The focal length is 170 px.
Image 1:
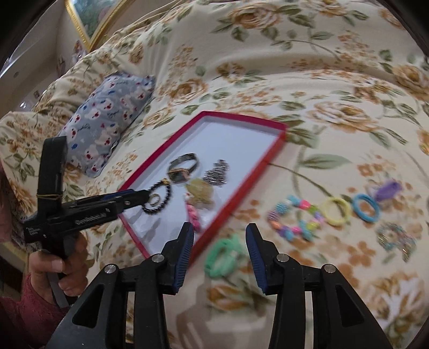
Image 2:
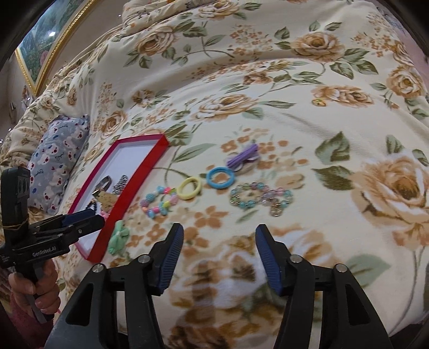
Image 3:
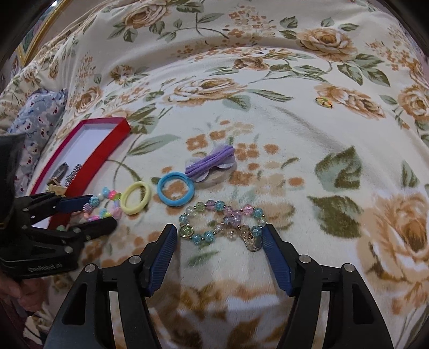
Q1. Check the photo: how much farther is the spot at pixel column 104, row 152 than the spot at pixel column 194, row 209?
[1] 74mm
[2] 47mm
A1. [1] 74mm

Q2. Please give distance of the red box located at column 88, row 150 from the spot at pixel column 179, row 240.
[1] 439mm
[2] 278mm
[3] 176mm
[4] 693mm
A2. [2] 278mm

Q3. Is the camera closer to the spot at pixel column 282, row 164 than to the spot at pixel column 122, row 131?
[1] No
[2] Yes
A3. [2] Yes

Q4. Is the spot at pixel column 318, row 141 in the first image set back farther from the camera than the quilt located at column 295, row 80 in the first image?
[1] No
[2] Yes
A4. [1] No

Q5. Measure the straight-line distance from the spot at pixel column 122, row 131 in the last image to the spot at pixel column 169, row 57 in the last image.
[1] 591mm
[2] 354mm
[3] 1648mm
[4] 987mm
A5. [2] 354mm

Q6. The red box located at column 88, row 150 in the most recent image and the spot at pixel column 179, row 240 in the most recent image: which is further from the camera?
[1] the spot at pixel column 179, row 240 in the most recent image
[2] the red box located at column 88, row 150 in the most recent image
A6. [2] the red box located at column 88, row 150 in the most recent image

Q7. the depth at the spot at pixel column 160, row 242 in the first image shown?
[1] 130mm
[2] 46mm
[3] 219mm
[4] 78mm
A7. [3] 219mm

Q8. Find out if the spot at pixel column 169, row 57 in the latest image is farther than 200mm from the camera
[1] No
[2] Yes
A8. [2] Yes

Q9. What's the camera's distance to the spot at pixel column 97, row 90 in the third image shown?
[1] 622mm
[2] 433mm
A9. [2] 433mm

